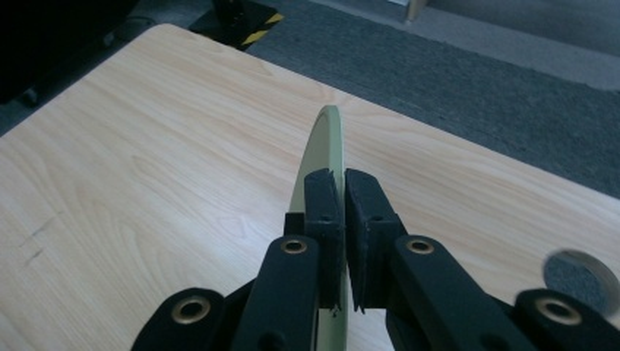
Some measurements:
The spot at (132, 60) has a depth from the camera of 0.41 m.
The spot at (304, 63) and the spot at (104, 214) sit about 1.10 m from each other.
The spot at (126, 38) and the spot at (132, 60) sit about 1.31 m from each other.
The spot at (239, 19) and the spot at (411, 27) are 0.76 m apart.
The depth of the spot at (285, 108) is 0.34 m.
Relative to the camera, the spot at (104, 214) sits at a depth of 0.29 m.
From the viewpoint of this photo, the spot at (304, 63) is 1.26 m away.
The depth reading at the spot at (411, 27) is 1.31 m.
